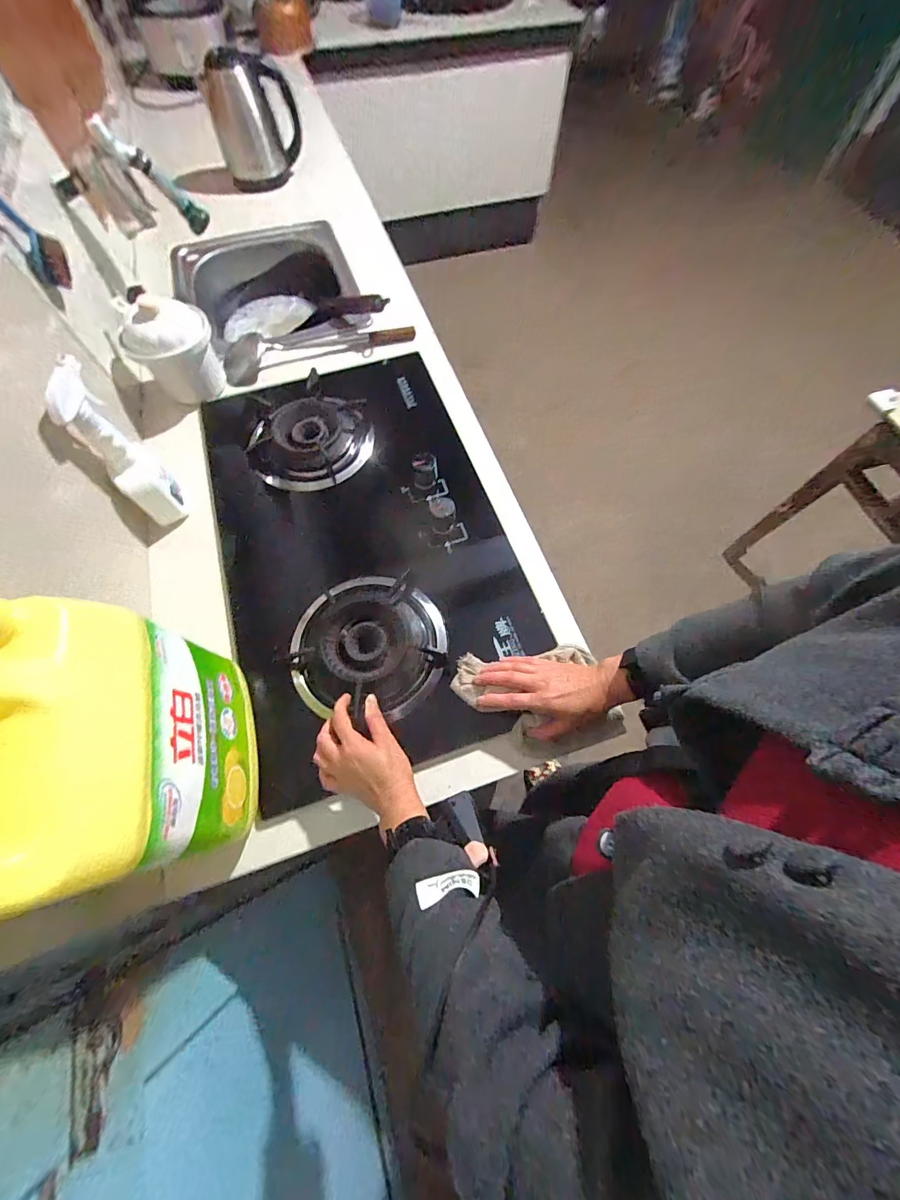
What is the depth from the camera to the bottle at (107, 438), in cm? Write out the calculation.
Edge pixels: (50, 375), (175, 526)
True size across the line of sight ≈ 31.6 cm
Size in the image = √((175 - 50)² + (526 - 375)²) = 196 px
Focal length ≈ 410 px
Distance from the camera = focal length × true size / size in the image = 410 × 31.6 / 196 = 66.1 cm
